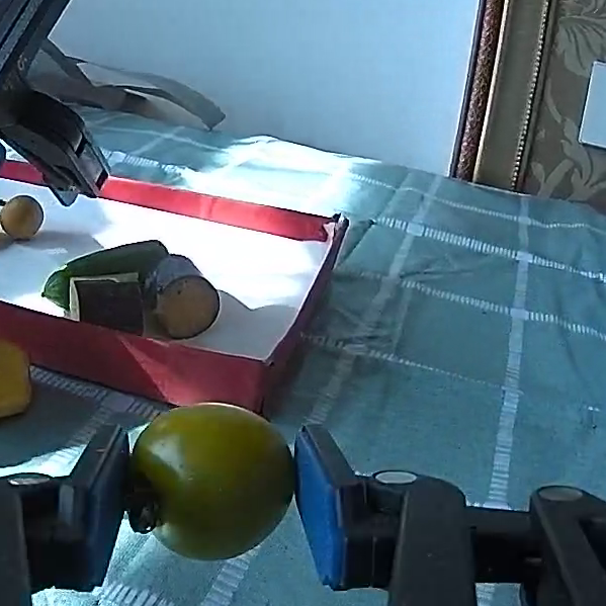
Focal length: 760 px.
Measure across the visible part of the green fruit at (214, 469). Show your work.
Real size ≈ 2.9 cm
Opposite edges: (193, 405), (243, 554)
Apparent size = √((243 − 193)² + (554 − 405)²) = 157 px
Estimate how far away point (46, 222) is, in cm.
51.2
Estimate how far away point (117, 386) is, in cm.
34.9
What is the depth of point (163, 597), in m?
0.241
